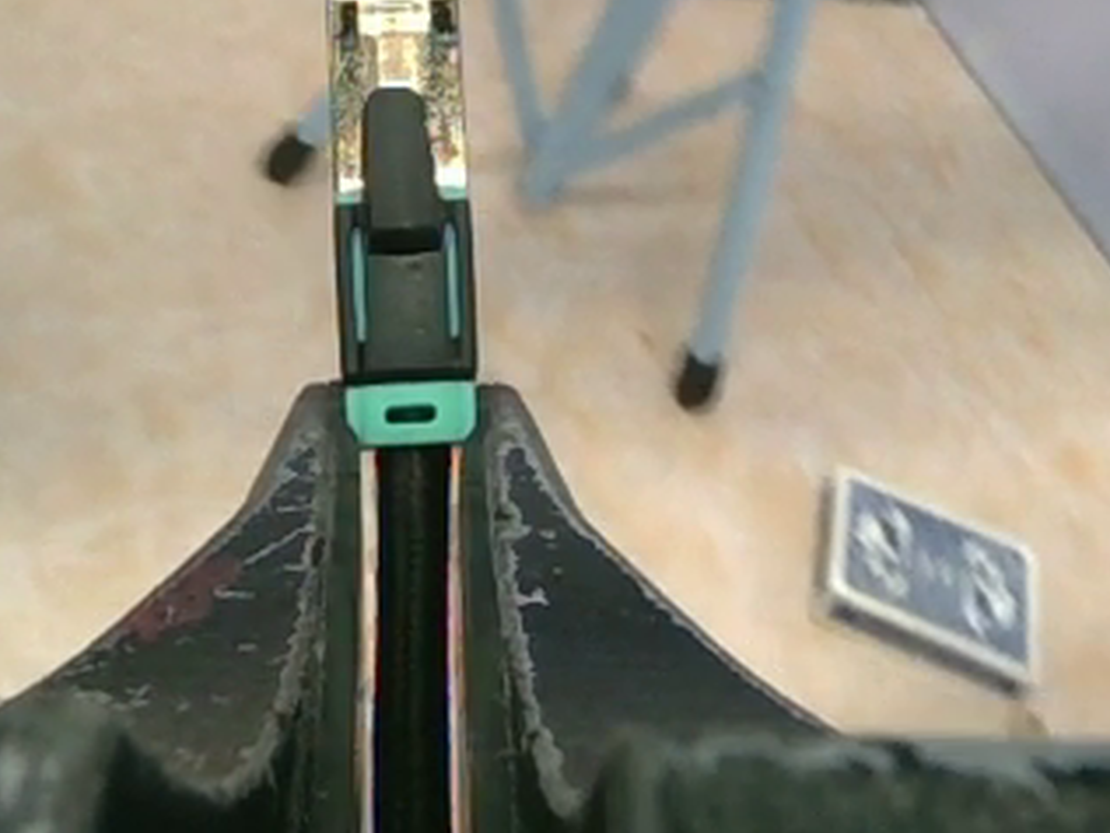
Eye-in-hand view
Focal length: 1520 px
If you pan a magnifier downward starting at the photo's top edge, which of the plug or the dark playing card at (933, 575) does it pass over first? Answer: The plug
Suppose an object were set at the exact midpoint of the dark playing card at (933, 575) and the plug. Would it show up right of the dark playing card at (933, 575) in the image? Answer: No
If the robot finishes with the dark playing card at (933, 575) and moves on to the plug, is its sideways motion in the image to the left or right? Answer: Left
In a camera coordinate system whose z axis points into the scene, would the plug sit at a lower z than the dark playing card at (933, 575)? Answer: Yes
